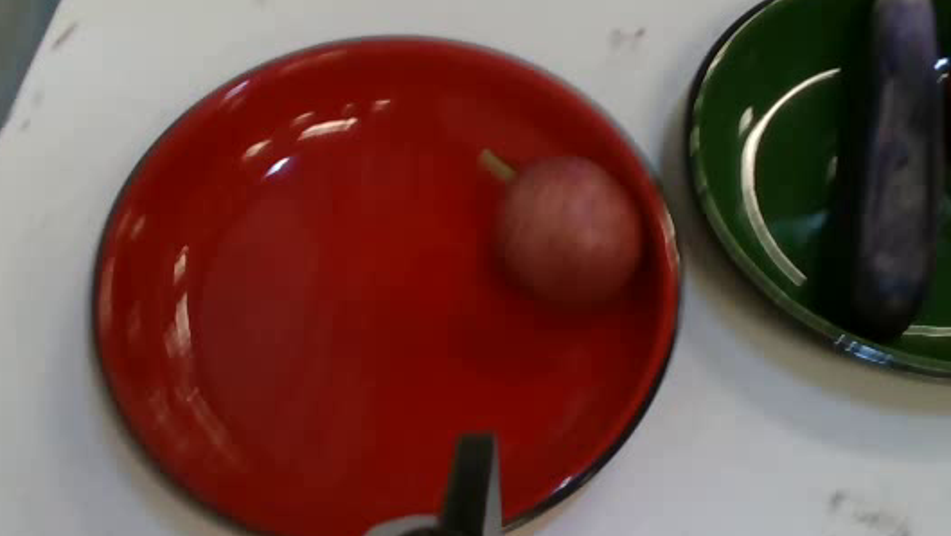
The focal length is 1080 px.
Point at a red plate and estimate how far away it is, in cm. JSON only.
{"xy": [311, 321], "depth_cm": 47.9}
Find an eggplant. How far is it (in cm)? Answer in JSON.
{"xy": [903, 153], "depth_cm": 48.9}
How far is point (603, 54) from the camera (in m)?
0.566
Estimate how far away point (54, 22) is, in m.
0.561
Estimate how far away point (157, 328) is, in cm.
45.9
